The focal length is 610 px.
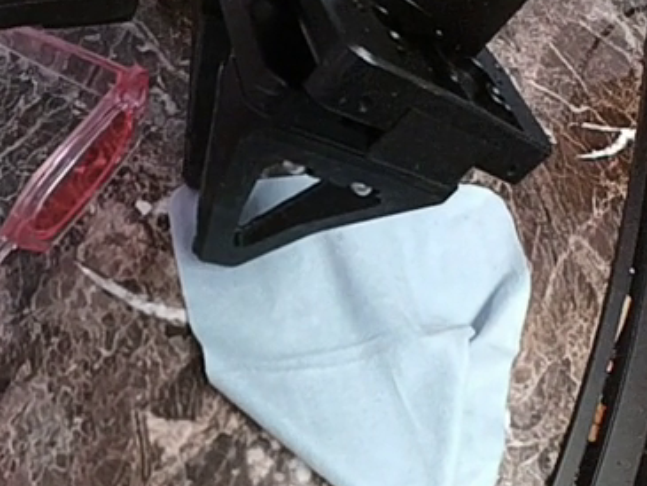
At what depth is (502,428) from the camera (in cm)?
20.4

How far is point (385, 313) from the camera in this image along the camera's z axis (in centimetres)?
20.8

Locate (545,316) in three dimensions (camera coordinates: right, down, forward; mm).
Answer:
(89, 27, 231)

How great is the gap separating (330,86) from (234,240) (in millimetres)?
84

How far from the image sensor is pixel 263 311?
19.8cm

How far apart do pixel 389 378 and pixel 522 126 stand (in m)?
0.10

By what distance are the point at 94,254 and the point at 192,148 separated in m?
0.05

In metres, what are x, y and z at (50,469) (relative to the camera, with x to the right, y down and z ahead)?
(-0.080, 0.066, 0.158)

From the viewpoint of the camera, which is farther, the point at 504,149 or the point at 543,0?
the point at 543,0

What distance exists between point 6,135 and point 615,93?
308mm

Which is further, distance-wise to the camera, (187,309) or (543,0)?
(543,0)

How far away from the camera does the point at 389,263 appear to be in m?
0.22

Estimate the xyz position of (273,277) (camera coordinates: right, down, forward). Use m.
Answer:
(-0.017, 0.012, 0.204)

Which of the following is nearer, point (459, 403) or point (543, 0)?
point (459, 403)

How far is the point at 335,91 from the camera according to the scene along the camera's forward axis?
10.8 cm

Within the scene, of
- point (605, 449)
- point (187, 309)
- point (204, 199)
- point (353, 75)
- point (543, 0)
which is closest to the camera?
point (353, 75)

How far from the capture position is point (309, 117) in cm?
12.9

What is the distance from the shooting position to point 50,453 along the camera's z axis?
160 millimetres

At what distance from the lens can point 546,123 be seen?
0.928 ft

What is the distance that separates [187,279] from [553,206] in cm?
16.3

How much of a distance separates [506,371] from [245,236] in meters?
0.11

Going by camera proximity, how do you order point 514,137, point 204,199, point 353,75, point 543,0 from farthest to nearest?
1. point 543,0
2. point 204,199
3. point 514,137
4. point 353,75

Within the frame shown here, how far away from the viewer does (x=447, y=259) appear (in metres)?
0.23
